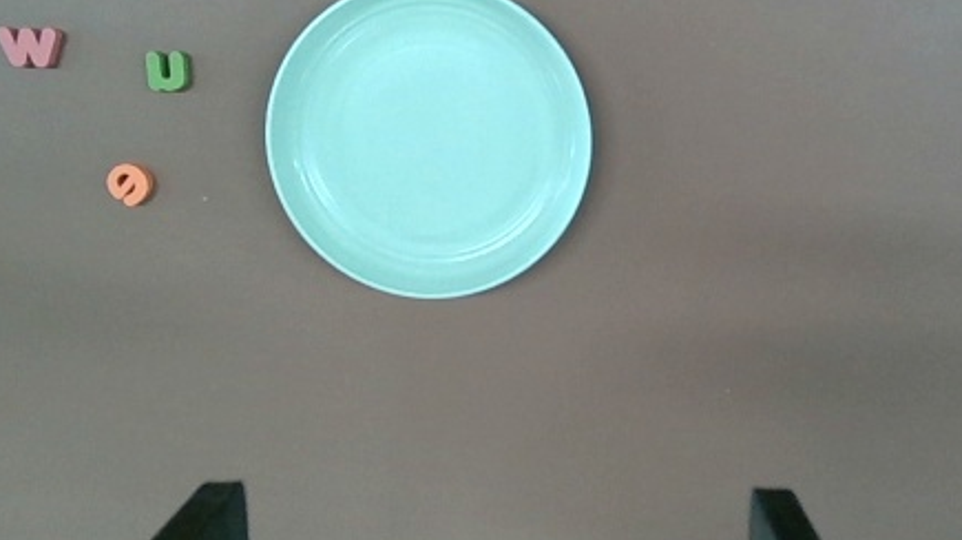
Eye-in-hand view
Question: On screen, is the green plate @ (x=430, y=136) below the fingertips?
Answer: No.

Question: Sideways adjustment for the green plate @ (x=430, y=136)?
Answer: Left 7.0 cm.

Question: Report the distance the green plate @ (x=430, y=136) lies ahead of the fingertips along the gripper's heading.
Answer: 38.9 cm.

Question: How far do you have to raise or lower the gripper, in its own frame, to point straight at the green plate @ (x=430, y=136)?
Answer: Up 5.3 cm.

